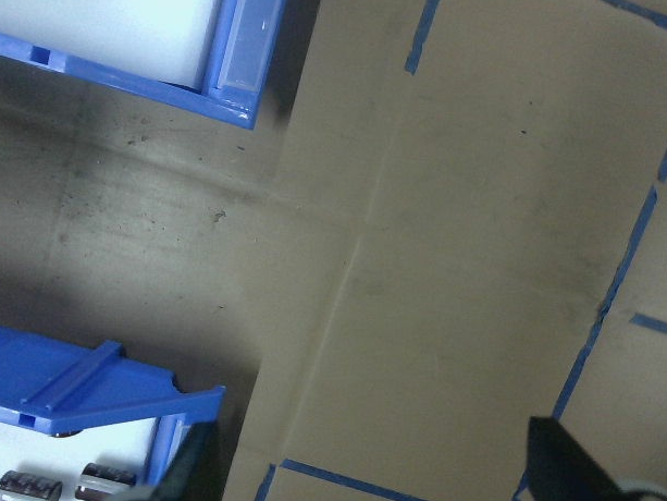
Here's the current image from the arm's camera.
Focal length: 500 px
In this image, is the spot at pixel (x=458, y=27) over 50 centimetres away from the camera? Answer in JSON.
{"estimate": false}
